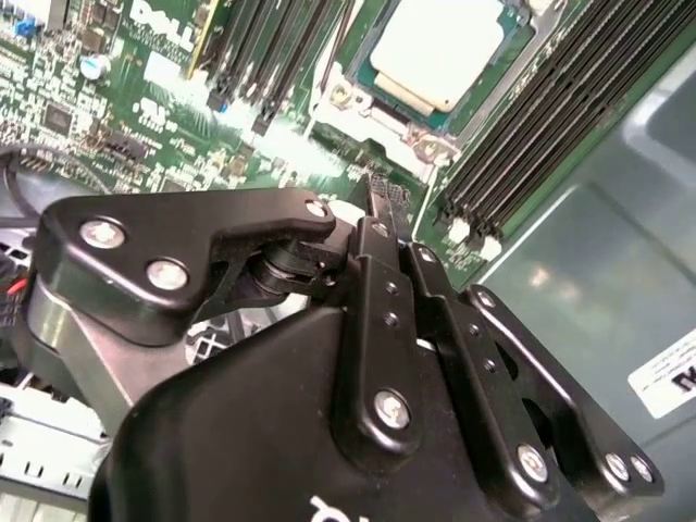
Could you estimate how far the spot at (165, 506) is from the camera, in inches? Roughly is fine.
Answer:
approximately 2 in
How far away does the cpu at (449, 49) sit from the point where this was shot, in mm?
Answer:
approximately 171 mm
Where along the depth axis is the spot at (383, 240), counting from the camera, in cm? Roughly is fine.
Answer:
approximately 14 cm
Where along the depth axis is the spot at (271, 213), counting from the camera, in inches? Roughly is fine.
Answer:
approximately 4 in
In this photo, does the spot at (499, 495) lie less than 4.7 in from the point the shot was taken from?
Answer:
yep
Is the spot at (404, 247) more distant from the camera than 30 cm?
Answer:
nope
